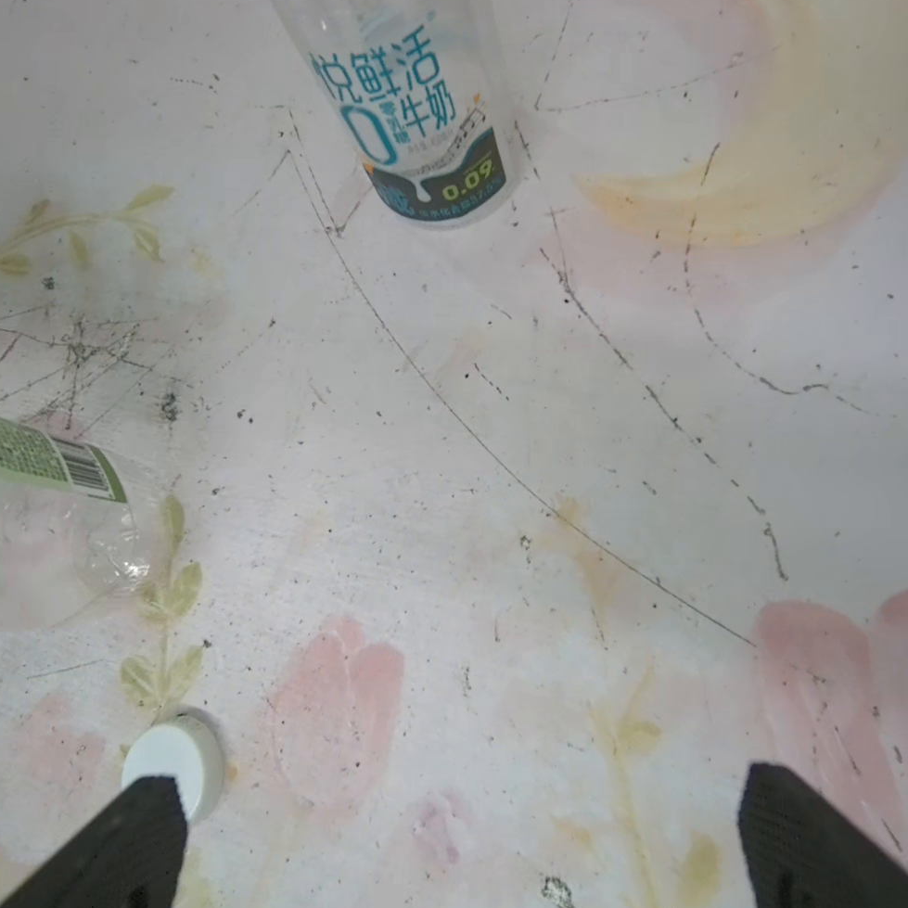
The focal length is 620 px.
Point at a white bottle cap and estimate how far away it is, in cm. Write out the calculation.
Pixel: (175, 748)
Endpoints: (136, 740), (221, 786)
Size in the image = √((221 - 136)² + (786 - 740)²) = 97 px
Physical size ≈ 4.0 cm
Distance = focal length · physical size / size in the image = 620 · 4.0 / 97 = 25.6 cm
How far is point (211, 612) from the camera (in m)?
0.272
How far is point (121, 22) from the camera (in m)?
0.366
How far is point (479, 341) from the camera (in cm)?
26.8
